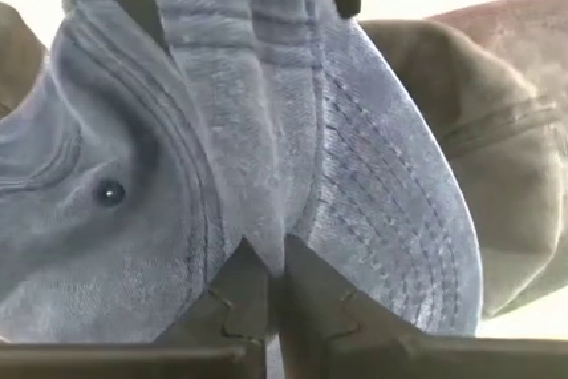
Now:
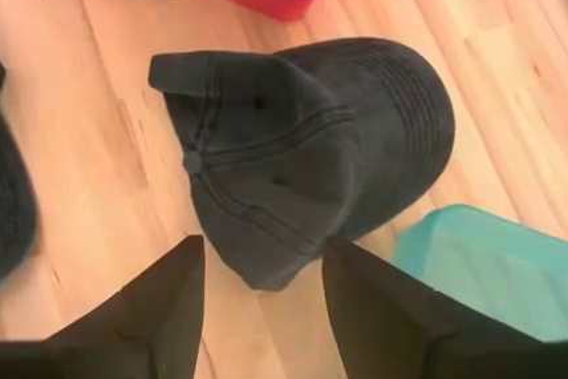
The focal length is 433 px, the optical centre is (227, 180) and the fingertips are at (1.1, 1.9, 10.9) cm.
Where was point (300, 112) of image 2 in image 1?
[468, 108]
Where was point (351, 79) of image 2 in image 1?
[552, 52]
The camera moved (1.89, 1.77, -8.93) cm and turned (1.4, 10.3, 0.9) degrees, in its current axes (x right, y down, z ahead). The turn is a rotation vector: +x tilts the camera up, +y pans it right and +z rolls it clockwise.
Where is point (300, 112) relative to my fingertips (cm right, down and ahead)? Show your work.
Match in image 1: (468, 108)
Lens distortion: small
With the camera's turn undone = (468, 108) rotated by (-1.4, -10.3, -0.9) degrees = (373, 121)
Disparity in x = 373 − 300 = 73 px
Pixels from centre = 373 − 227 = 146 px
Depth = (focal length × move right − pixels from centre × move ahead) ÷ disparity = (433 × 1.89 − 146 × (-8.93)) ÷ 73 = (818.37 − (-1303.78)) ÷ 73 = 2122.15 ÷ 73 = 29.1 cm
Right of the camera = (x − centre x) × depth ÷ focal length = (300 − 227) × 29.1 ÷ 433 = 4.9 cm
Down from the camera = (y − centre y) × depth ÷ focal length = (112 − 180) × 29.1 ÷ 433 = -4.6 cm
From the fingertips = (right, down, depth) − fingertips = (4.9, -4.6, 29.1) − (1.1, 1.9, 10.9) = (3.8, -6.5, 18.2) cm
Is that point where the fingertips would close? no
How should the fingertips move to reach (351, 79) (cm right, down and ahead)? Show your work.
Match in image 1: (552, 52)
Lens distortion: small
With the camera's turn undone = (552, 52) rotated by (-1.4, -10.3, -0.9) degrees = (440, 72)
Disparity in x = 440 − 351 = 89 px
Pixels from centre = 440 − 227 = 213 px
Depth = (focal length × move right − pixels from centre × move ahead) ÷ disparity = (433 × 1.89 − 213 × (-8.93)) ÷ 89 = (818.37 − (-1902.09)) ÷ 89 = 2720.46 ÷ 89 = 30.6 cm
Right of the camera = (x − centre x) × depth ÷ focal length = (351 − 227) × 30.6 ÷ 433 = 8.8 cm
Down from the camera = (y − centre y) × depth ÷ focal length = (79 − 180) × 30.6 ÷ 433 = -7.1 cm
From the fingertips = (right, down, depth) − fingertips = (8.8, -7.1, 30.6) − (1.1, 1.9, 10.9) = (7.7, -9.0, 19.7) cm
Is that point where the fingertips would close? no
